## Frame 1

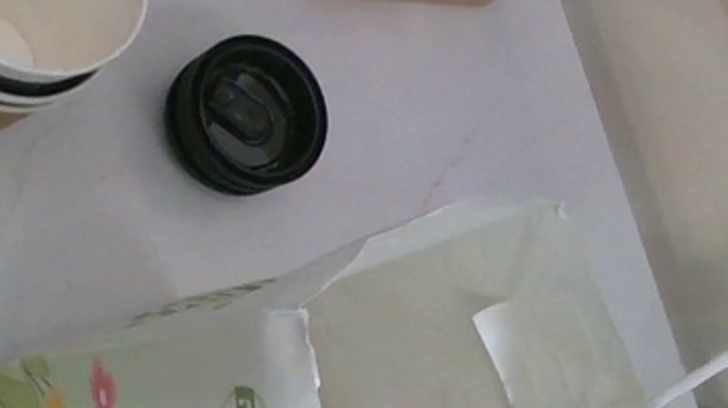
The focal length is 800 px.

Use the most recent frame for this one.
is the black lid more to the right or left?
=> left
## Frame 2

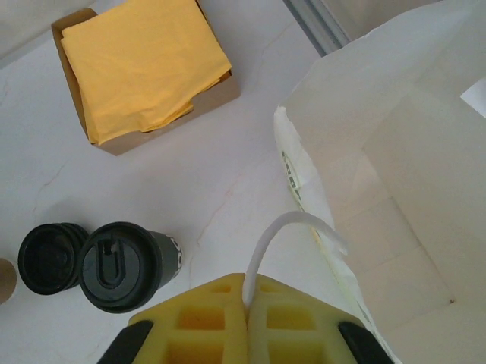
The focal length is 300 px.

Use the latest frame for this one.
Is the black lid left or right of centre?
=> left
